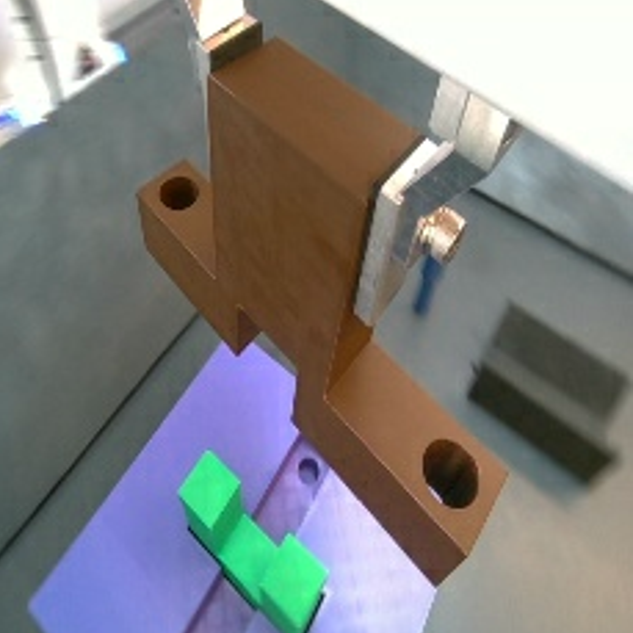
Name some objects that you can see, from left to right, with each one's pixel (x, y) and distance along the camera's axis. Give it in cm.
green plastic block: [211, 493], 28.7 cm
green plastic block: [247, 554], 31.1 cm
blue object: [429, 269], 44.8 cm
black block: [540, 382], 44.1 cm

